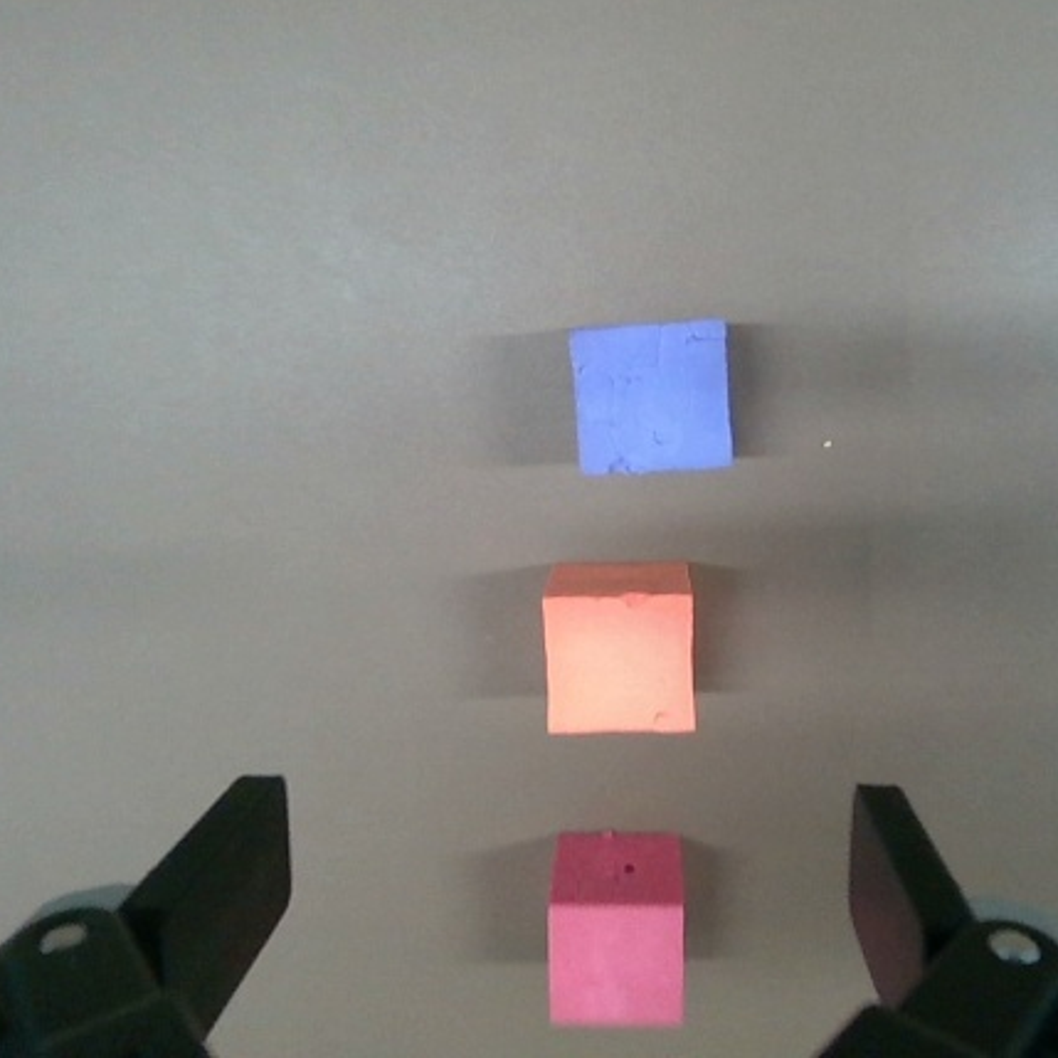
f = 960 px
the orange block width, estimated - 0.060 meters
